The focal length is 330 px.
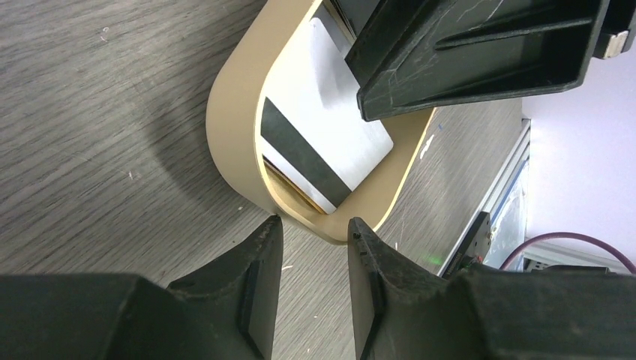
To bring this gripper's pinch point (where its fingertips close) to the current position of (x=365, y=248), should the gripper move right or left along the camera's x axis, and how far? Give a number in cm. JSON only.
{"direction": "right", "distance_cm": 1.7}

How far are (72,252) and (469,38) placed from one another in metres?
0.157

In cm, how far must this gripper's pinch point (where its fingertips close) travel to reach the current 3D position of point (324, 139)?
4.1

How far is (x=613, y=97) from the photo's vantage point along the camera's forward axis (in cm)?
43.4

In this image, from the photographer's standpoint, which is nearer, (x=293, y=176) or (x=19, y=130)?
(x=19, y=130)

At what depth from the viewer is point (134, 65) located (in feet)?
0.367

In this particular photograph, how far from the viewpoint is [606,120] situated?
1.501 feet

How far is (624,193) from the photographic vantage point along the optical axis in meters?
0.508

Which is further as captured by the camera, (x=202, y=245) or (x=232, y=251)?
(x=202, y=245)

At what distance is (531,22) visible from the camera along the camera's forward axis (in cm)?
11.4

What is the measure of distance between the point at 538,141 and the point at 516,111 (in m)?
0.120

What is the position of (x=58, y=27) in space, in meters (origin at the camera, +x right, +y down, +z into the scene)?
(-0.077, -0.046, 0.096)

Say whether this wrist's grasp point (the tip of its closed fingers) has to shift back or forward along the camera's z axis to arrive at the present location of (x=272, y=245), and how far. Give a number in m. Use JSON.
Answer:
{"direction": "back", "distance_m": 0.041}

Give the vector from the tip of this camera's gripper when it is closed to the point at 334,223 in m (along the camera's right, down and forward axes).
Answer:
(0.011, 0.004, 0.018)

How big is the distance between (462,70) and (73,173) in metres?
0.143

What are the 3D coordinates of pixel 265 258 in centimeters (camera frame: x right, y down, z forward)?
(-1.5, 2.2, 9.4)

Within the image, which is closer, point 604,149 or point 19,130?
point 19,130

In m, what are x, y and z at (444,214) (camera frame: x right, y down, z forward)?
(0.133, 0.034, 0.340)

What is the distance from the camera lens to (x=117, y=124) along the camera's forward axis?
0.112 meters

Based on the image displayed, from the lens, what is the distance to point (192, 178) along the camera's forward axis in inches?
5.32

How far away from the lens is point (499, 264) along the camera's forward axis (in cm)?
53.4

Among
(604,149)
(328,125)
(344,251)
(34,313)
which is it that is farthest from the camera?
(604,149)

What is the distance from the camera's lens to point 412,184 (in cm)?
27.6

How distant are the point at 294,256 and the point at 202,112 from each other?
0.096m

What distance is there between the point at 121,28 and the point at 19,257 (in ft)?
0.262

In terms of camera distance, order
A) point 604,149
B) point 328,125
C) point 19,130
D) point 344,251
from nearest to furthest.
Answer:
point 19,130
point 328,125
point 344,251
point 604,149
